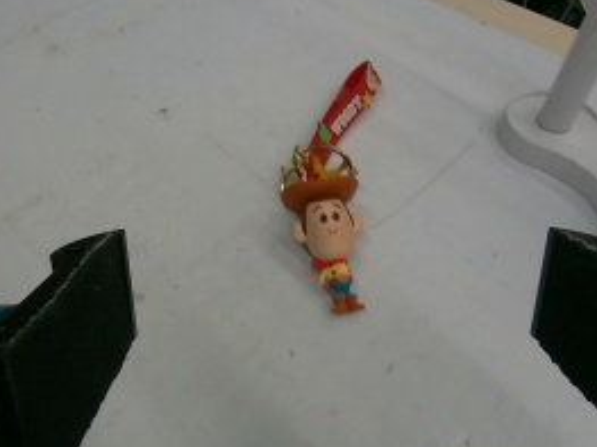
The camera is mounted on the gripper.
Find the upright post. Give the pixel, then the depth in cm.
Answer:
x=595, y=41, 25.9 cm
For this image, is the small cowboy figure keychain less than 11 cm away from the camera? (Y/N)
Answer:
N.
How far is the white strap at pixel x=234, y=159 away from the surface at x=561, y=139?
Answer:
Can't see any white strap.
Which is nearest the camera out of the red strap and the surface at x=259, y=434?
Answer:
The surface at x=259, y=434.
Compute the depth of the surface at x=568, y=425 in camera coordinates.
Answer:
About 20.5 cm.
